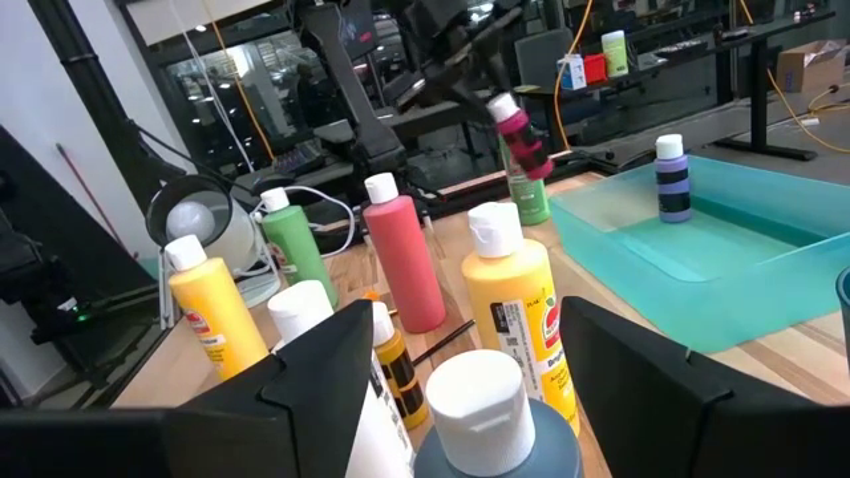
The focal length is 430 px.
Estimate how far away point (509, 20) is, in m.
0.450
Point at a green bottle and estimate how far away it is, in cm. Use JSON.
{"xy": [294, 246], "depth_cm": 50.8}
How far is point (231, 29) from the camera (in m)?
3.542
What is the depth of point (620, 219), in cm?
53.8
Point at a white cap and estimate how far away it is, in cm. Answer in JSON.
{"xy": [476, 396], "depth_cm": 12.2}
